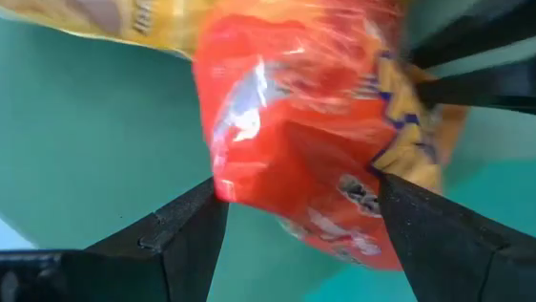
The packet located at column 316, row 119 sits 8.4 centimeters from the camera.
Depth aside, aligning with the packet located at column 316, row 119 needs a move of 0.1 centimeters to the right and 3.0 centimeters up.
